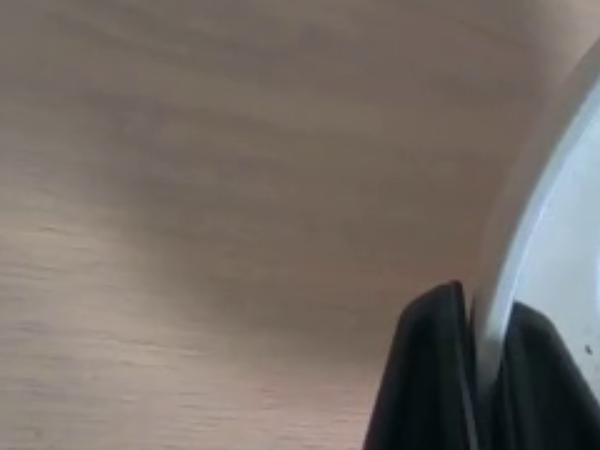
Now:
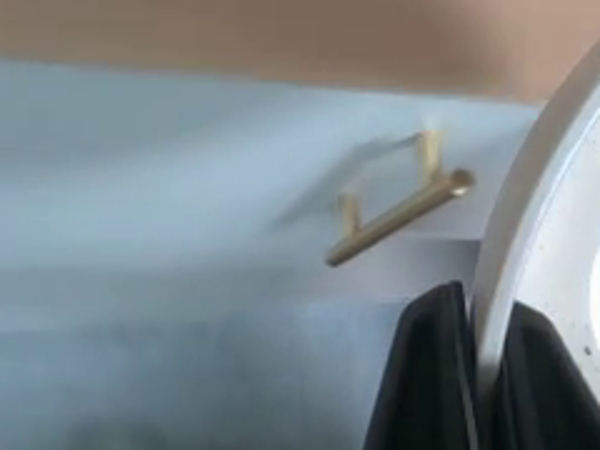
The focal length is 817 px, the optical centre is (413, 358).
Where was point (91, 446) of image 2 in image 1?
out of view
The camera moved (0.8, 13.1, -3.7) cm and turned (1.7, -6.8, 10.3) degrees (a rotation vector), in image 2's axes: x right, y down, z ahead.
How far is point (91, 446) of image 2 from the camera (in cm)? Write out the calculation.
Same point in image 1: out of view, so can't triangulate
Depth by eye ~ 89.5 cm
